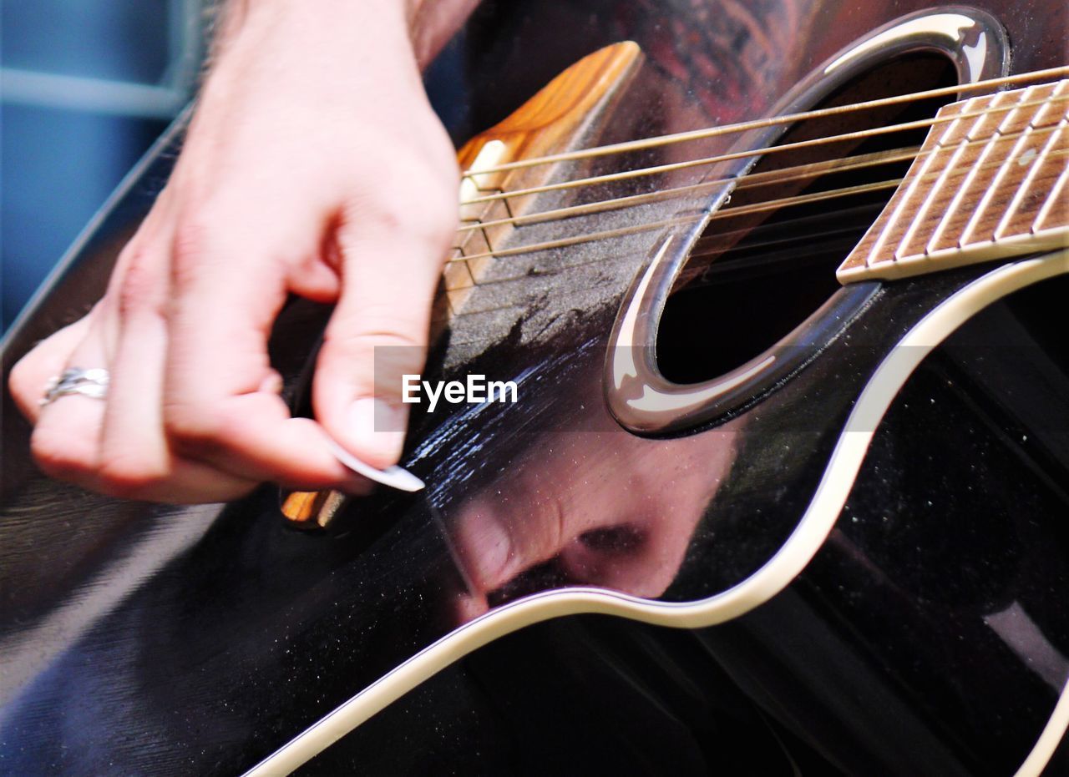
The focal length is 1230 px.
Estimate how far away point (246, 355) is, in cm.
29.5
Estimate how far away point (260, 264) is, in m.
0.298
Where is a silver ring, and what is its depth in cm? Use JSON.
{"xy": [77, 384], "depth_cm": 34.1}
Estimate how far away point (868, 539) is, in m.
0.258
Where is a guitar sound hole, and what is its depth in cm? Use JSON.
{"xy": [794, 239], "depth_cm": 32.6}
